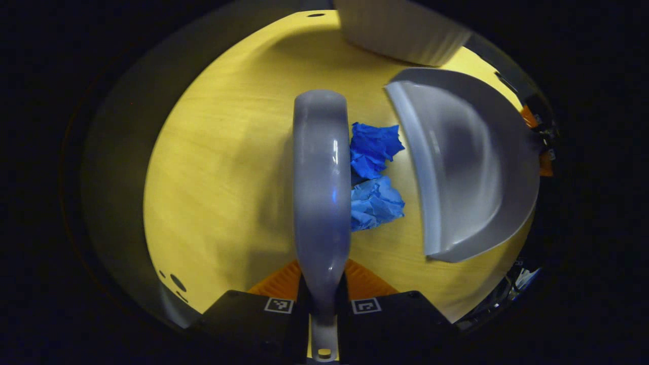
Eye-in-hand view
Query: camera to the lighter wad at (375, 204) distance pls
Result: 12.3 centimetres
Query: Give an estimate of the distance between the lighter wad at (375, 204) and the surface at (277, 66).
Result: 23.2 centimetres
Query: Let me know the depth of the surface at (311, 295).
Result: 9.0 centimetres
